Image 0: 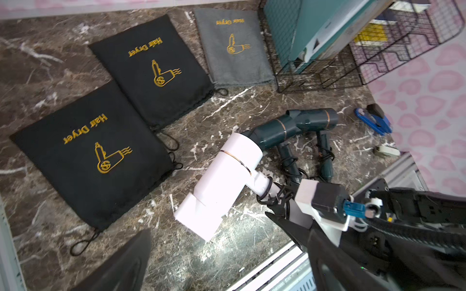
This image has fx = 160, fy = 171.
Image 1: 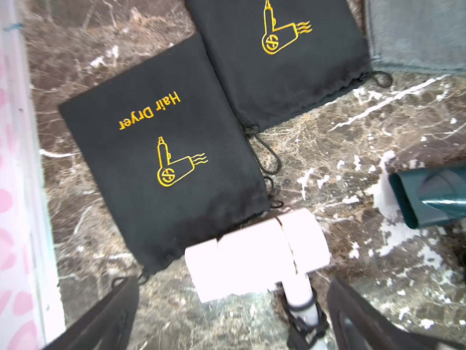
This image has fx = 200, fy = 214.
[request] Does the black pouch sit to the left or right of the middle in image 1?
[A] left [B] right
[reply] [A]
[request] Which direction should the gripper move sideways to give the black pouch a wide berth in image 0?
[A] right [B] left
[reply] [A]
